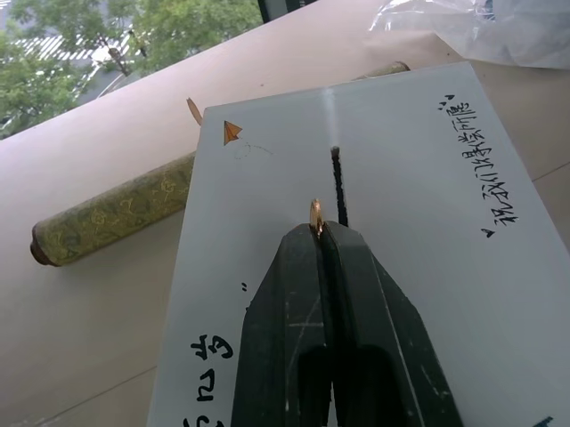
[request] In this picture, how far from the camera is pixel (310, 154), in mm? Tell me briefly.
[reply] The camera is separated from pixel (310, 154) by 132 millimetres.
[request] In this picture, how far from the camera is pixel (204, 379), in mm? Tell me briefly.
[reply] The camera is separated from pixel (204, 379) by 92 millimetres.
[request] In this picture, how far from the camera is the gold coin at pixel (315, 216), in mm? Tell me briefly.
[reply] The camera is separated from the gold coin at pixel (315, 216) by 107 millimetres.
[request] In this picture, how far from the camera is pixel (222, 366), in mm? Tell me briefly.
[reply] The camera is separated from pixel (222, 366) by 94 millimetres.
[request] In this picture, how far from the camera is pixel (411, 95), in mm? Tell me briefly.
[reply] The camera is separated from pixel (411, 95) by 140 millimetres.
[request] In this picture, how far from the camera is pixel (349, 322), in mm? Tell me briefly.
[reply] The camera is separated from pixel (349, 322) by 62 millimetres.
